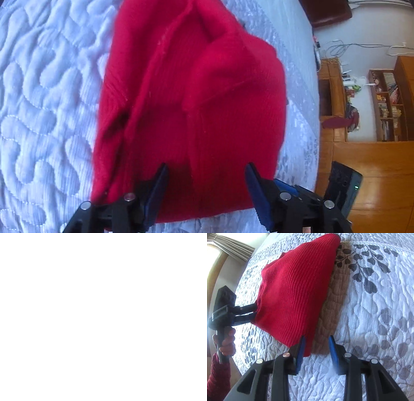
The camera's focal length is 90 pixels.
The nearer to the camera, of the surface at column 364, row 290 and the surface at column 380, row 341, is the surface at column 380, row 341.
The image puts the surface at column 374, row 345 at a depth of 10 cm.
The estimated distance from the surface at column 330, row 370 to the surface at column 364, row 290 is 15 cm.
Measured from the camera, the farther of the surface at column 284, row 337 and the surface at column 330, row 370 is the surface at column 284, row 337.
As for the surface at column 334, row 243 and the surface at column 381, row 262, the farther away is the surface at column 334, row 243.
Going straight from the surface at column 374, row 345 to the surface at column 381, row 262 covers 16 cm.
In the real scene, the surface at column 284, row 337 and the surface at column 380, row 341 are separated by 16 cm, point to point.
